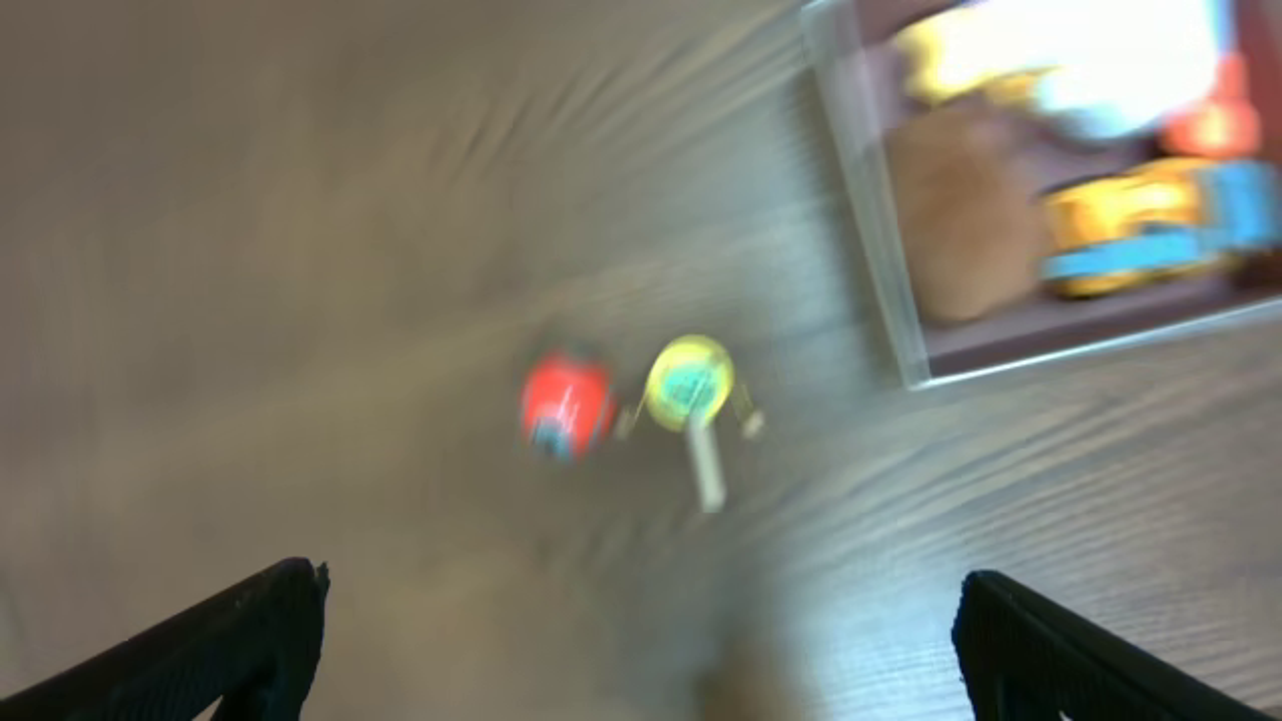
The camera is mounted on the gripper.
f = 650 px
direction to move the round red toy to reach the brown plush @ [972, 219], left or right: right
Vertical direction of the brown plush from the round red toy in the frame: up
